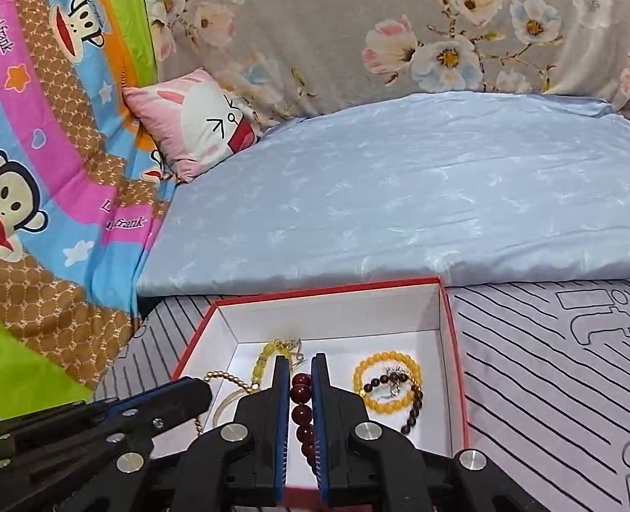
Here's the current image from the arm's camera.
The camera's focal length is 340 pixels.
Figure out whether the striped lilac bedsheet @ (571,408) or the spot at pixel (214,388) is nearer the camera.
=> the striped lilac bedsheet @ (571,408)
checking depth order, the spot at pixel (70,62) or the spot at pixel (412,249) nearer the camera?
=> the spot at pixel (412,249)
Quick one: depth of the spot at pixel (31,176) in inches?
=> 18.1 in
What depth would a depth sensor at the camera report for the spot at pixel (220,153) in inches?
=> 37.3 in
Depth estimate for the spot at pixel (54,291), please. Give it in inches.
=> 16.7 in
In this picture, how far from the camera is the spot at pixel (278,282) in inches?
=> 16.0 in
